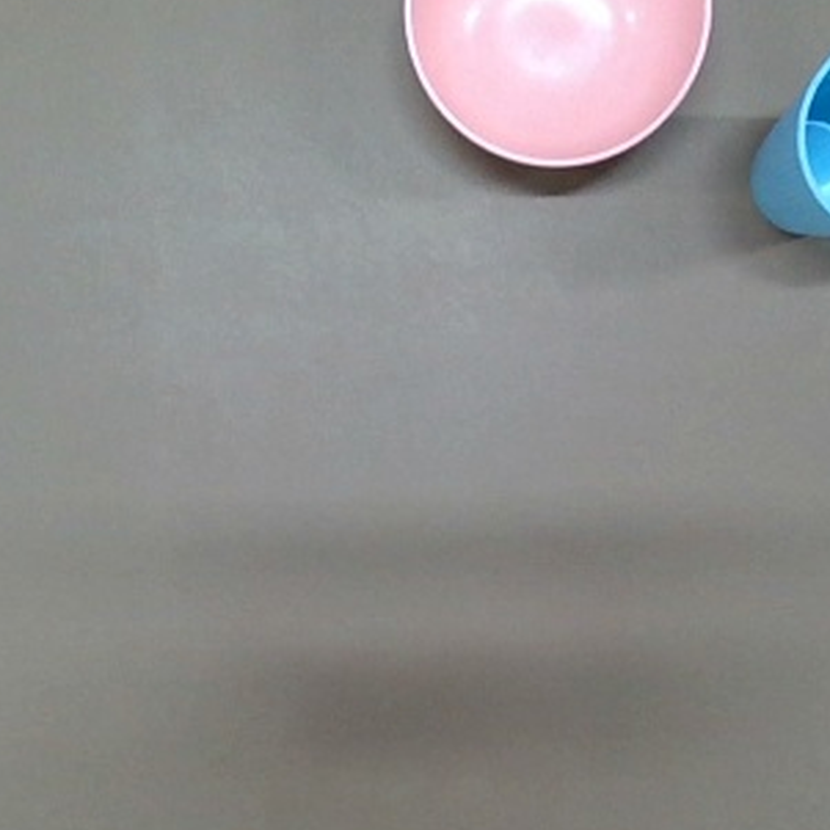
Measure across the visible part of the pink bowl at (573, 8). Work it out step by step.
Physical size ≈ 13.5 cm
Edge pixels: (406, 8), (710, 8)
Apparent size = 710 − 406 = 304 px
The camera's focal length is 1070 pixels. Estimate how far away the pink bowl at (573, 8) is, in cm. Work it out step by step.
Distance from the camera = focal length × physical size / apparent size = 1070 × 13.5 / 304 = 47.5 cm
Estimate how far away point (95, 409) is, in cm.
54.3
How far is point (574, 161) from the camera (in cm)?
47.3
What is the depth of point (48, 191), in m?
0.53
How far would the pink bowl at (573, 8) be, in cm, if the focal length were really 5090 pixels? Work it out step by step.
Distance from the camera = focal length × physical size / apparent size = 5090 × 13.5 / 304 = 226.0 cm
